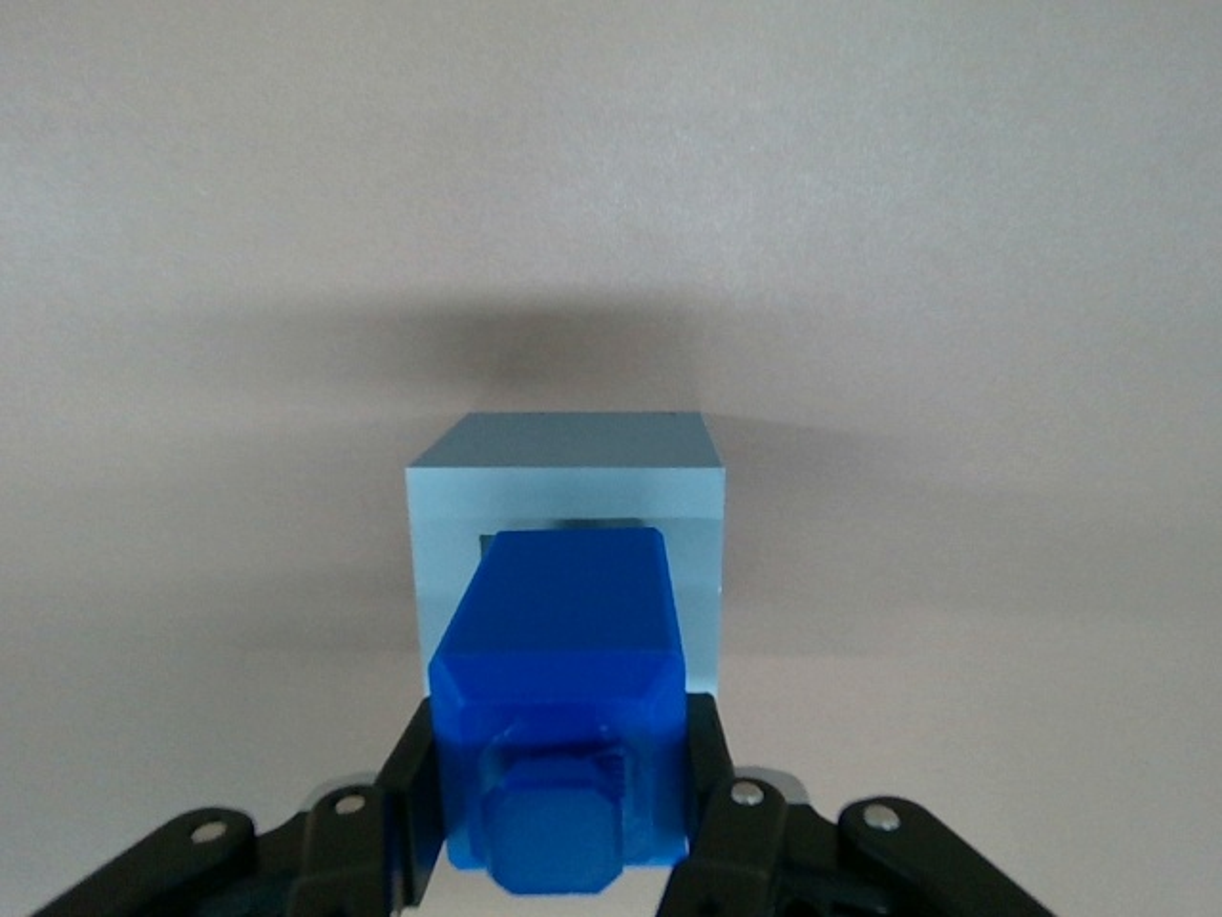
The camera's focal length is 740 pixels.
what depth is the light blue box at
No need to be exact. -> About 0.20 m
